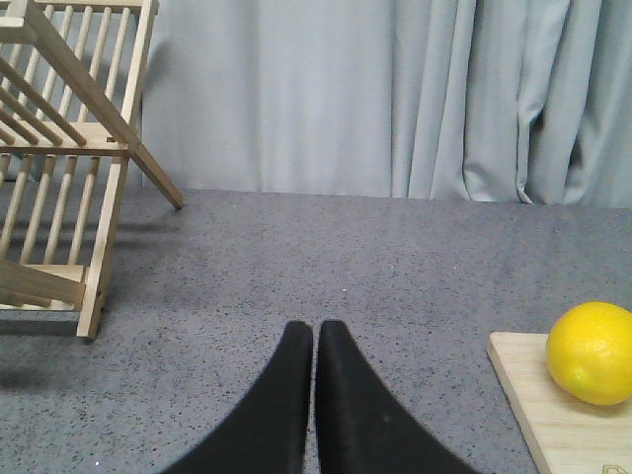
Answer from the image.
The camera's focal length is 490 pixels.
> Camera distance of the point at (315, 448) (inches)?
3.9 in
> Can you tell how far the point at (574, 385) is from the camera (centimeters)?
34.1 cm
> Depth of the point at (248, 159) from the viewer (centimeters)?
71.6 cm
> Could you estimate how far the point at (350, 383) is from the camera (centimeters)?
8.4 cm
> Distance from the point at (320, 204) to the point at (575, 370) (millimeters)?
416 mm
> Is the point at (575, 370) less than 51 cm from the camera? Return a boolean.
true
